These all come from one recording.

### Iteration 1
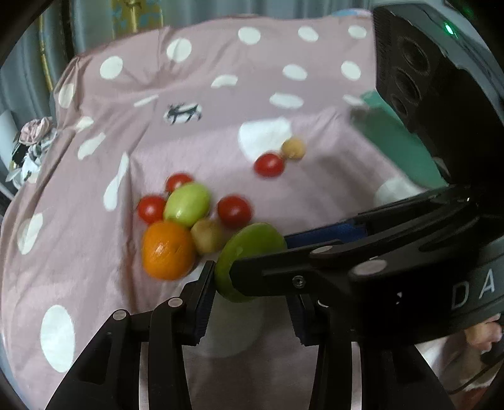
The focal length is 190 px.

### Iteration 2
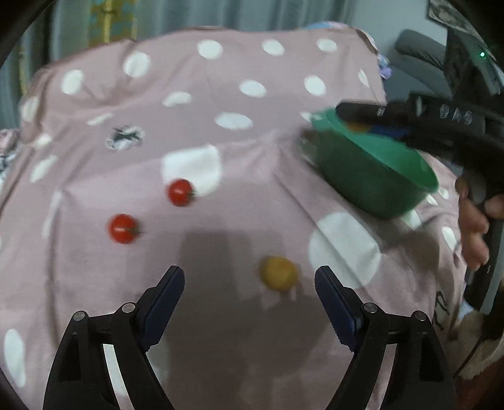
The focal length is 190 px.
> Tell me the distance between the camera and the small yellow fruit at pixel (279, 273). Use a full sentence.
The small yellow fruit at pixel (279, 273) sits 5.6 in from the camera.
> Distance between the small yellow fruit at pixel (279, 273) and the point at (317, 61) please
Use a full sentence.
The Euclidean distance from the small yellow fruit at pixel (279, 273) to the point at (317, 61) measures 25.2 in.
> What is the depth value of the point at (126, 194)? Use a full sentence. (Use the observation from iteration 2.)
Along the camera's viewing axis, the point at (126, 194) is 6.8 in out.
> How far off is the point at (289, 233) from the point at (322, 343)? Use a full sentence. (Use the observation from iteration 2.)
Measured point to point, the point at (322, 343) and the point at (289, 233) are 4.0 in apart.
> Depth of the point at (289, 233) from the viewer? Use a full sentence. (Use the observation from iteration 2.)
From the lens, the point at (289, 233) is about 7.0 in away.
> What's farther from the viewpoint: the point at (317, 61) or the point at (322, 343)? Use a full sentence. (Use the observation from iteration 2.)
Between the point at (317, 61) and the point at (322, 343), the greater distance from the camera belongs to the point at (317, 61).
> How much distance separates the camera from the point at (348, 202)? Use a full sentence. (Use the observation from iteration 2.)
The distance from the camera to the point at (348, 202) is 8.7 in.
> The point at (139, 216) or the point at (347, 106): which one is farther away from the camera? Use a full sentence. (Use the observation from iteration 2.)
Between the point at (139, 216) and the point at (347, 106), the one lying at greater depth is the point at (139, 216).
